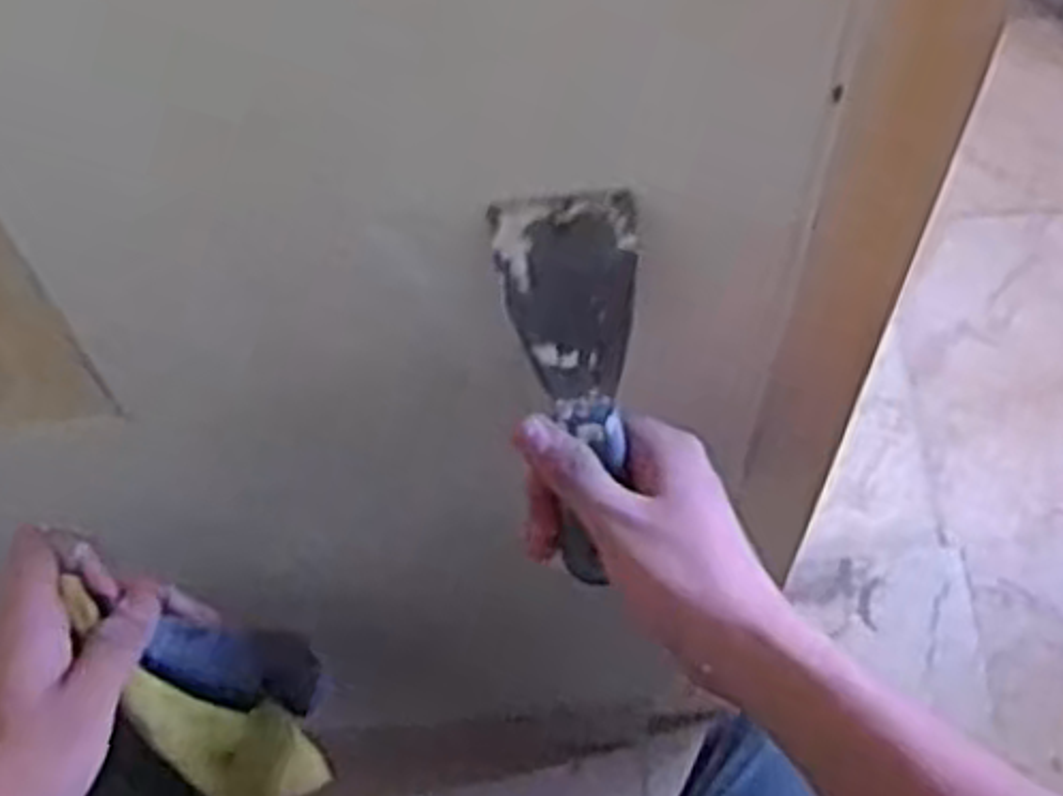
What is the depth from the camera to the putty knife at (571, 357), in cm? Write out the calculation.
Opposite edges: (561, 195), (596, 585)
Actual size parallel to the image plane ≈ 15.3 cm
Apparent size = √((596 - 561)² + (585 - 195)²) = 392 px
Focal length ≈ 1380 px
Distance from the camera = focal length · actual size / apparent size = 1380 · 15.3 / 392 = 53.9 cm
